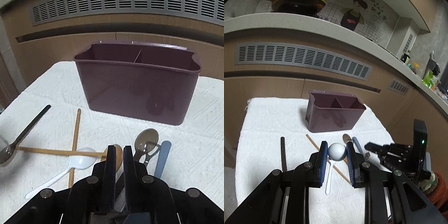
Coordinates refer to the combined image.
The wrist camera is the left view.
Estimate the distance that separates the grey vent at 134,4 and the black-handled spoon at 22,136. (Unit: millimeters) 369 mm
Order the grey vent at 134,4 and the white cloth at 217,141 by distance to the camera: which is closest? the white cloth
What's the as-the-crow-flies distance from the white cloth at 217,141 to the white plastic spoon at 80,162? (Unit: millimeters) 221 mm
